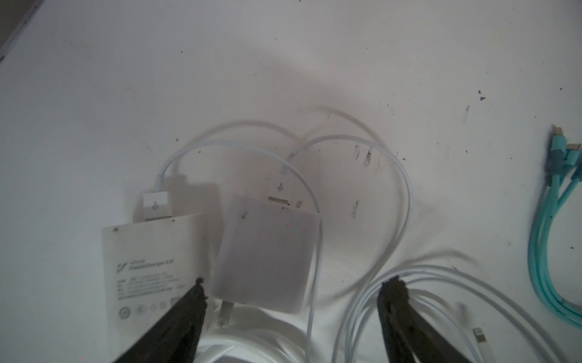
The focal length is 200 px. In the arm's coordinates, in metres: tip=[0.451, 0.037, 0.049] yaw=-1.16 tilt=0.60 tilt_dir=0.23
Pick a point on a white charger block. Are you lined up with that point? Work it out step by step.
White charger block: pixel (271, 232)
Where the gripper would land if it went straight down: (285, 284)
Offset right in the picture: about -0.007 m
Offset up in the picture: about 0.025 m
Picture right, in the arm's axes = (cos(yaw), sin(yaw)) = (cos(-1.16), sin(-1.16)) = (0.399, -0.917)
Picture up, in the arm's axes = (-sin(yaw), cos(yaw)) = (0.917, 0.399)
Move = offset right * picture right + offset up * picture up = -0.007 * (0.399, -0.917) + 0.025 * (0.917, 0.399) = (0.020, 0.016) m
New position = tip + move = (0.451, 0.037) + (0.020, 0.016) = (0.471, 0.053) m
Distance to move = sqrt(0.020^2 + 0.016^2) = 0.026 m
Lined up (within 0.02 m)? 0.026 >= 0.02, so no
